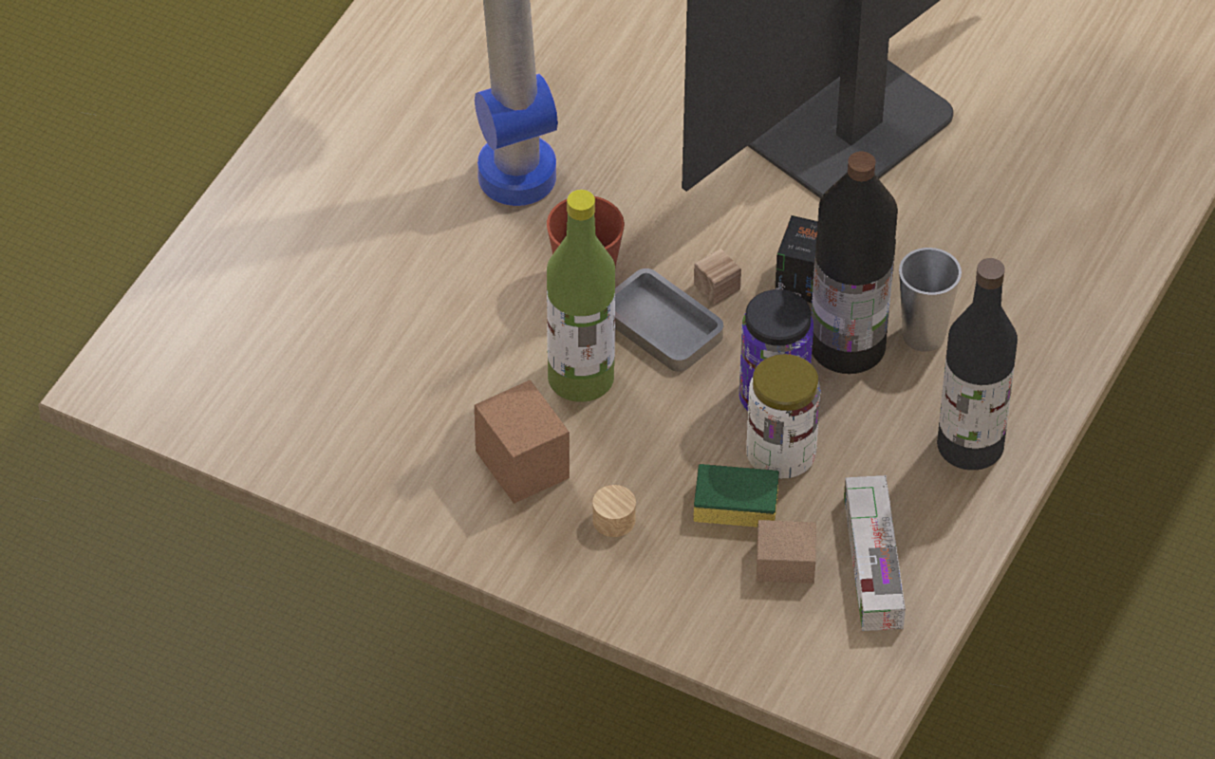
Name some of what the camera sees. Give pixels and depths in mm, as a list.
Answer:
- monitor [802,87]: 4886 mm

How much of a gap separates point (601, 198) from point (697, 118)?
16.4 cm

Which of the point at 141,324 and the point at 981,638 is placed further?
the point at 981,638

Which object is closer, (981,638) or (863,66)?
(863,66)

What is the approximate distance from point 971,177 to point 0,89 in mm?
1720

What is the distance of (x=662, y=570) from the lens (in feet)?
15.131

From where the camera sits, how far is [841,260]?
4.645m

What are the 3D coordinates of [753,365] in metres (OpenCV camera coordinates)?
(0.162, -0.015, 4.681)

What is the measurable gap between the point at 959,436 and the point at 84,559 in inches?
55.24

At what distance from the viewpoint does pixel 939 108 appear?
16.543 feet

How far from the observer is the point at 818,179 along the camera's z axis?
16.299 feet

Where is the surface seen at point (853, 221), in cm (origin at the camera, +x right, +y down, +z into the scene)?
(27.0, -17.3, 460.5)

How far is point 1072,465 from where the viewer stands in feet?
18.545

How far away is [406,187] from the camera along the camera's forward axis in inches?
195.68

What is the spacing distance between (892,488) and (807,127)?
0.545 meters

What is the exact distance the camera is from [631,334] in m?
4.812

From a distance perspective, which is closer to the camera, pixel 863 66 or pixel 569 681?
pixel 863 66

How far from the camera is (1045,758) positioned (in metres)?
5.349
